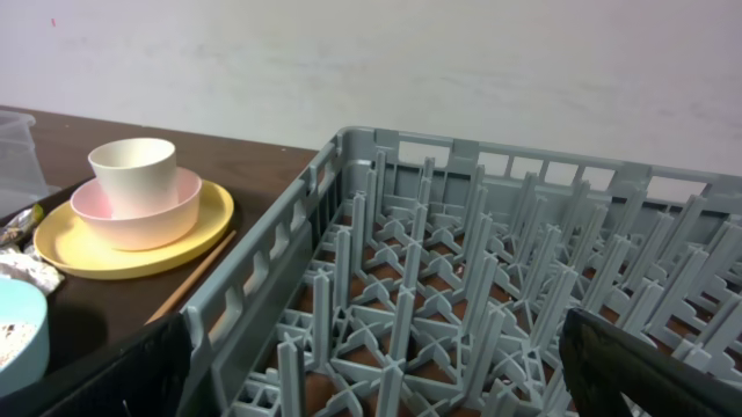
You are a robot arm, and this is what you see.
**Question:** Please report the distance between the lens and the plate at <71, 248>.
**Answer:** 365 mm.

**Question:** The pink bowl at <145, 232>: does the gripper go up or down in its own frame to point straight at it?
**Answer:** Down.

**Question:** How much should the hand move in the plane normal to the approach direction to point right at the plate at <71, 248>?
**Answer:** 292 mm to the left, 117 mm down.

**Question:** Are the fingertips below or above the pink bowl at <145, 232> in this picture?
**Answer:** Below.

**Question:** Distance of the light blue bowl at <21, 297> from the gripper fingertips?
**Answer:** 299 mm.

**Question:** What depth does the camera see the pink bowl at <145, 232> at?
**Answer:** 357 mm.

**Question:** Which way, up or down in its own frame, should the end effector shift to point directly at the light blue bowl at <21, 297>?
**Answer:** Down.

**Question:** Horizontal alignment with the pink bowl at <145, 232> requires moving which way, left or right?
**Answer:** Left.

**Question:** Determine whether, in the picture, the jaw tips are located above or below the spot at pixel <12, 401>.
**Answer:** Above.

